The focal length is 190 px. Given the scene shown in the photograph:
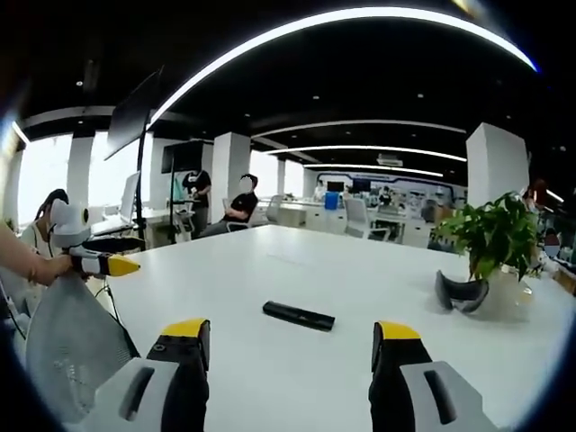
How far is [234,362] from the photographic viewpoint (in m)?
0.227

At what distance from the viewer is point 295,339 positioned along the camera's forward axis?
29.0 cm

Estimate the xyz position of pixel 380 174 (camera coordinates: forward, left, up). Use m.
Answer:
(4.770, -2.587, 1.645)

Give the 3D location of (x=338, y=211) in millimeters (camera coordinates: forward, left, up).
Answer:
(3039, -819, 331)

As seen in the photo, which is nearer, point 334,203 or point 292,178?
point 334,203

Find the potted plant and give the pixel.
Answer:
(493, 247)

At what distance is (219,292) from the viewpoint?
42.5cm

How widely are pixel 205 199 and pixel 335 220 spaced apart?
6.287ft

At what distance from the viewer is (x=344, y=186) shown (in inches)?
196.21

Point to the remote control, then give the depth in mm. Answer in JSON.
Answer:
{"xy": [298, 315], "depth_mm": 345}

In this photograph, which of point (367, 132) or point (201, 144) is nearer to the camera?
point (201, 144)

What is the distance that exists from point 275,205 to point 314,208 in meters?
0.662

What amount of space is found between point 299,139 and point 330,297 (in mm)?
4745

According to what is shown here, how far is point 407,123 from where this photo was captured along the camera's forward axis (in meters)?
2.504

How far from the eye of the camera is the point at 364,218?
197.5cm

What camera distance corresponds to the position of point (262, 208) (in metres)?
3.228

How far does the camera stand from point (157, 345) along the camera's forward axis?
0.063 metres

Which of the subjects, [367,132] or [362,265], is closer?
[362,265]

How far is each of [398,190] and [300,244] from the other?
15.984 feet
